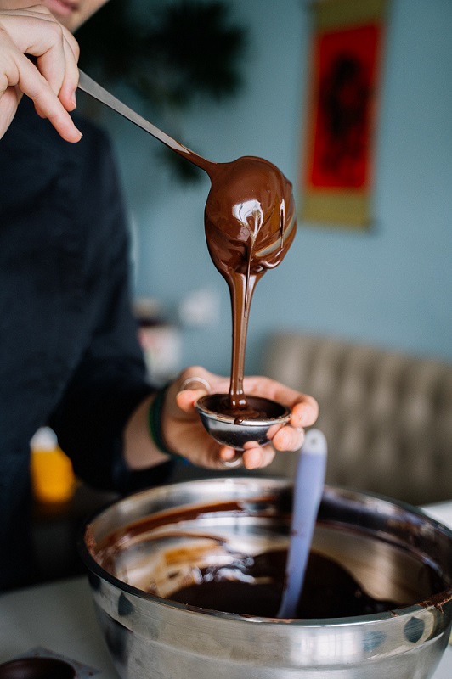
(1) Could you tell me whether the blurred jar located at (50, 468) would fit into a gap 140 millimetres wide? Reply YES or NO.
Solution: YES.
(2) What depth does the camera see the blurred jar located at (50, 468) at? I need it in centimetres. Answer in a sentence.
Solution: The blurred jar located at (50, 468) appears at a camera distance of 135 centimetres.
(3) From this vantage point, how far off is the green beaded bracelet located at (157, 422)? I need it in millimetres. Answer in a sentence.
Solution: The green beaded bracelet located at (157, 422) lies at roughly 750 millimetres from the camera.
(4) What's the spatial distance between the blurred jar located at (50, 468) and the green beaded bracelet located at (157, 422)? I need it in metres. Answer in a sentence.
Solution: The distance from the blurred jar located at (50, 468) to the green beaded bracelet located at (157, 422) is 0.63 metres.
